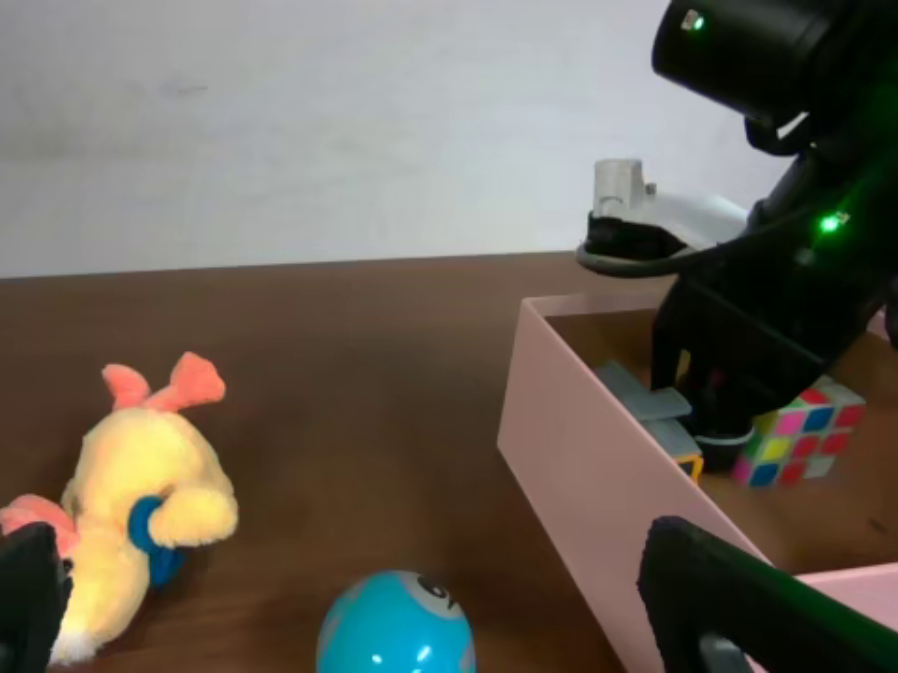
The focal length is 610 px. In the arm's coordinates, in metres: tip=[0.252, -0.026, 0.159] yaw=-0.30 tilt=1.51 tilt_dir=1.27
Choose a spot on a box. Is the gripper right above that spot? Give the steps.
Box: pixel (854, 529)
Going straight down, the gripper lands: below the image
Gap right in the image: about 0.270 m
Gap up in the image: about 0.168 m
Image right, in the arm's axes = (cos(yaw), sin(yaw)) = (cos(-0.30), sin(-0.30)) = (0.955, -0.296)
Image up, in the arm's axes = (-sin(yaw), cos(yaw)) = (0.296, 0.955)
Move = gap right * image right + gap up * image up = 0.270 * (0.955, -0.296) + 0.168 * (0.296, 0.955) = (0.308, 0.081) m
Goal = tip + move = (0.252, -0.026) + (0.308, 0.081) = (0.560, 0.055) m
Distance to move = sqrt(0.308^2 + 0.081^2) = 0.318 m
Lined up (within 0.02 m)? 0.318 >= 0.02, so no
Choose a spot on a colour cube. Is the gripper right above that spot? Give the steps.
Colour cube: pixel (796, 447)
Going straight down, the gripper lands: below the image
Gap right in the image: about 0.250 m
Gap up in the image: about 0.203 m
Image right, in the arm's axes = (cos(yaw), sin(yaw)) = (cos(-0.30), sin(-0.30)) = (0.955, -0.296)
Image up, in the arm's axes = (-sin(yaw), cos(yaw)) = (0.296, 0.955)
Move = gap right * image right + gap up * image up = 0.250 * (0.955, -0.296) + 0.203 * (0.296, 0.955) = (0.299, 0.120) m
Goal = tip + move = (0.252, -0.026) + (0.299, 0.120) = (0.551, 0.094) m
Distance to move = sqrt(0.299^2 + 0.120^2) = 0.322 m
Lined up (within 0.02 m)? 0.322 >= 0.02, so no
